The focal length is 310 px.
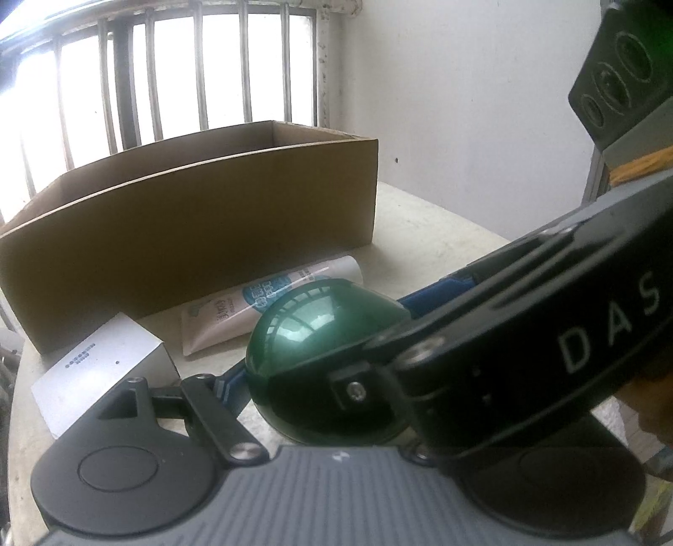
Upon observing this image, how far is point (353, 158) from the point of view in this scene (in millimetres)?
312

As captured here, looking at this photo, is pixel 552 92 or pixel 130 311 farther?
pixel 552 92

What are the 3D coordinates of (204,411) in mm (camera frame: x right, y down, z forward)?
(-40, 37, 79)

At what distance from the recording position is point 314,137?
0.44 metres

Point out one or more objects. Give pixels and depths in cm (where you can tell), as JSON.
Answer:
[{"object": "white carton", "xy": [101, 361]}, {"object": "barred window", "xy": [168, 75]}, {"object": "white wall", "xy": [463, 105], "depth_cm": 63.9}, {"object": "jar", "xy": [311, 336]}, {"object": "cardboard box", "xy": [189, 235], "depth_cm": 27.6}]

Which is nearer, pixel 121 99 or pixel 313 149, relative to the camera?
pixel 313 149

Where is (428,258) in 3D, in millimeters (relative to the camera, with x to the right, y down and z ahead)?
(105, -34, 366)

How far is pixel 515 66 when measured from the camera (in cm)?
48.1

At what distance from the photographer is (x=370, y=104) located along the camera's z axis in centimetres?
88.2

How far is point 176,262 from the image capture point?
0.28 meters

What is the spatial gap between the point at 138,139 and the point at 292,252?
761 mm

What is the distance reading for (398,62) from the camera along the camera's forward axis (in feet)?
2.40

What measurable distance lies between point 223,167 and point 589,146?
2.190 feet

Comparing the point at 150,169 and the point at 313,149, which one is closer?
the point at 313,149

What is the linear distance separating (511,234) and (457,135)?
0.940 ft

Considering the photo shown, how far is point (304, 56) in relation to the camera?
84.7 cm

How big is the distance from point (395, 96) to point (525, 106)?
16.16 inches

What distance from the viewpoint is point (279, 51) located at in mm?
771
